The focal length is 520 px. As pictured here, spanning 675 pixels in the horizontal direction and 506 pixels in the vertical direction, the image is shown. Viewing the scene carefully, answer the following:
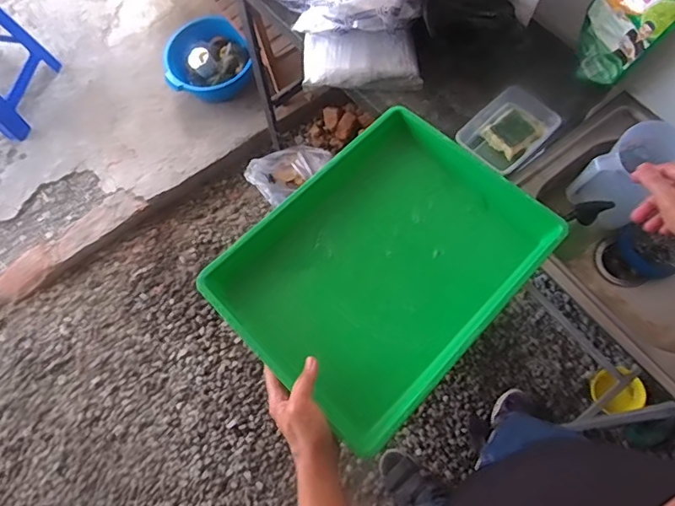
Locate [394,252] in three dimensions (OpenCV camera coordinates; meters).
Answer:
(0.078, -0.001, 0.707)

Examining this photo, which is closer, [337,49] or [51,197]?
[337,49]

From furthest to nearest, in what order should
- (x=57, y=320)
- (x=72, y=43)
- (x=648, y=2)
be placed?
1. (x=72, y=43)
2. (x=57, y=320)
3. (x=648, y=2)

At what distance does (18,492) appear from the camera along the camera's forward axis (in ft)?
4.678

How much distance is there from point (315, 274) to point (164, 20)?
1.598 meters

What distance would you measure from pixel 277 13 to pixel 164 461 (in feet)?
3.918

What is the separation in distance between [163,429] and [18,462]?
1.367 ft

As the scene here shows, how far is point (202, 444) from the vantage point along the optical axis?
4.728 feet

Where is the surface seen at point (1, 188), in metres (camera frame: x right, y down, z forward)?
(-1.101, -0.211, 1.688)

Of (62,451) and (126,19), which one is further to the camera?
(126,19)

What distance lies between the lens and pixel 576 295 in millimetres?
848

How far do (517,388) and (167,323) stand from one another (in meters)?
1.036

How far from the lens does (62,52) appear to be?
6.220 ft

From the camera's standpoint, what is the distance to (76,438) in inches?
58.29

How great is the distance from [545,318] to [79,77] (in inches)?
69.60

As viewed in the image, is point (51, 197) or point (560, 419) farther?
point (51, 197)

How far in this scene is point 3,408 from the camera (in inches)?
60.03

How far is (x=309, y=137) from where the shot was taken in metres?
1.746

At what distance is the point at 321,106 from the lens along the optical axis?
171.9 cm

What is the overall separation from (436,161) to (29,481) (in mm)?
1449

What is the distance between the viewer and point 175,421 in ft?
4.813

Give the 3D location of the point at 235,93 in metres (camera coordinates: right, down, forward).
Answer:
(-0.331, -0.520, 1.677)

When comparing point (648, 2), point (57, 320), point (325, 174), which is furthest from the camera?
point (57, 320)
